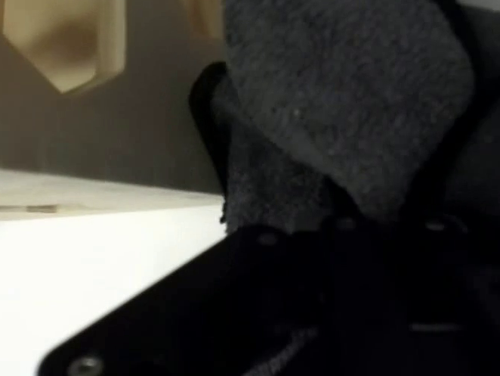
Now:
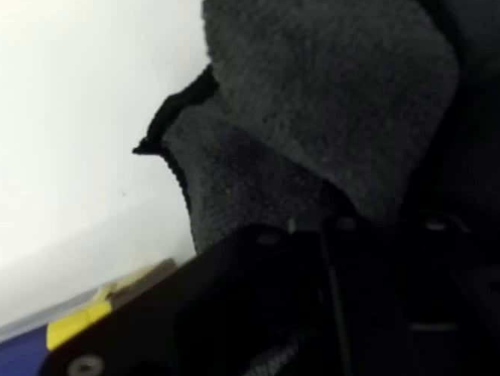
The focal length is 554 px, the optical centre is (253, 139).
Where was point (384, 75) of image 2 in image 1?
moved
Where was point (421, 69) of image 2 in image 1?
moved
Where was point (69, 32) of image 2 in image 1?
[185, 260]
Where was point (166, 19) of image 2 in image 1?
hidden
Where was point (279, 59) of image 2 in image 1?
moved
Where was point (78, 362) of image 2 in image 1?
on the gripper
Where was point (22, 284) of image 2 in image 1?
out of view
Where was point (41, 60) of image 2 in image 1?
hidden
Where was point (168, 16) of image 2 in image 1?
hidden
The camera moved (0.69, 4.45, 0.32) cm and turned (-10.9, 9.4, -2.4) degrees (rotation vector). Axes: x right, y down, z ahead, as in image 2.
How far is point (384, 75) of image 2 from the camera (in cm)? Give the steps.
In image 1: it moved, so can't triangulate
Depth by eye: about 13.2 cm
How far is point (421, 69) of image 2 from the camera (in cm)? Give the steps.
In image 1: it moved, so can't triangulate
Depth by eye: about 13.3 cm
